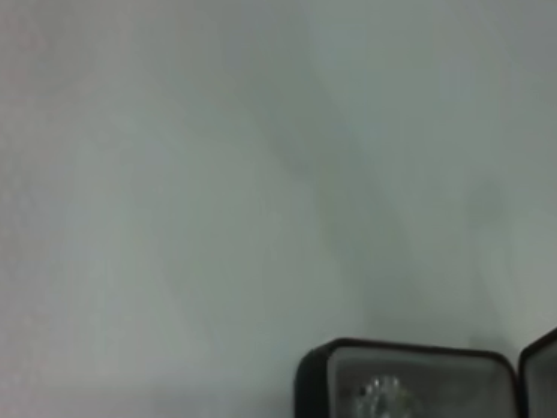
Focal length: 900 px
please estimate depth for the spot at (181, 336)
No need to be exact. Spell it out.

Twenty-two centimetres

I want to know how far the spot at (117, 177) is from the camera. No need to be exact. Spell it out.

Twenty-two centimetres

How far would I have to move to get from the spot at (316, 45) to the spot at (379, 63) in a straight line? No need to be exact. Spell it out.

Two centimetres

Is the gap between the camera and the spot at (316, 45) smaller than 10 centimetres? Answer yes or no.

No

